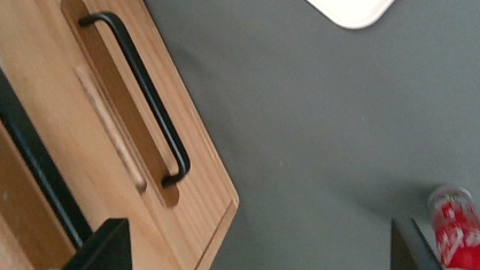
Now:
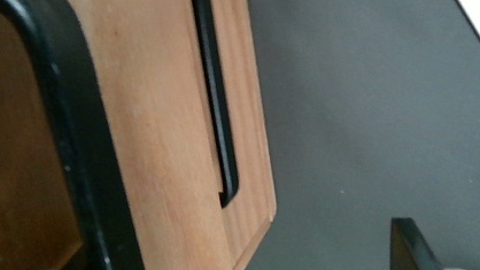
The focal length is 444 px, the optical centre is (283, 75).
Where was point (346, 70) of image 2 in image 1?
[249, 70]
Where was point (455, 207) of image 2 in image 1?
[361, 141]
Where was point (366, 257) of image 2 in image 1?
[318, 209]
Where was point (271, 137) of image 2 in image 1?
[216, 141]
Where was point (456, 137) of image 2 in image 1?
[340, 89]
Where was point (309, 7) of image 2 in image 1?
[209, 34]
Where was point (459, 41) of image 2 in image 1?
[314, 22]
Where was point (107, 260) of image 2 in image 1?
on the gripper
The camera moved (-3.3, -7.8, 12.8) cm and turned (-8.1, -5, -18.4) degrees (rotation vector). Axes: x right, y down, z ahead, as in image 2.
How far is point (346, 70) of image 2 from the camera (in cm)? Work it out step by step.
In image 1: (249, 70)
Lens distortion: small
With the camera's turn undone = (249, 70) rotated by (8.1, 5, 18.4) degrees = (300, 3)
Shift in y = 3 - 70 = -67 px
Pixels from centre = 3 - 75 = -72 px
Depth = (focal length * move down - pixels from centre * move ahead) / shift = (444 * (-7.8) - (-72) * 12.8) / (-67) = (-3463.2 - (-921.6)) / (-67) = -2541.6 / (-67) = 37.9 cm
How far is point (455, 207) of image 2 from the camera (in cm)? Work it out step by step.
In image 1: (361, 141)
Lens distortion: small
With the camera's turn undone = (361, 141) rotated by (8.1, 5, 18.4) degrees = (384, 107)
Shift in y = 107 - 207 = -100 px
Pixels from centre = 107 - 75 = 32 px
Depth = (focal length * move down - pixels from centre * move ahead) / shift = (444 * (-7.8) - 32 * 12.8) / (-100) = (-3463.2 - 409.6) / (-100) = -3872.8 / (-100) = 38.7 cm
